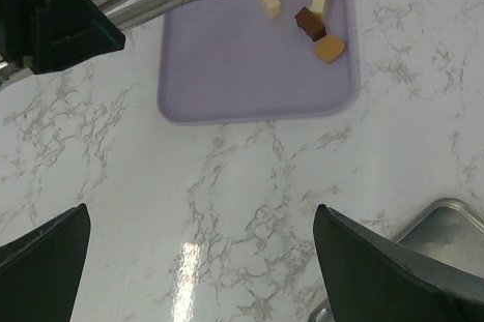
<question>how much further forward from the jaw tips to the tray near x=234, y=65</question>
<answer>31 cm</answer>
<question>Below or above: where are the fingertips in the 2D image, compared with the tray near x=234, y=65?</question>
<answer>below</answer>
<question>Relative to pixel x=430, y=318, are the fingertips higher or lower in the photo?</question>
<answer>higher</answer>
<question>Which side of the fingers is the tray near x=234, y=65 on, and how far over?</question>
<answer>4 cm right</answer>
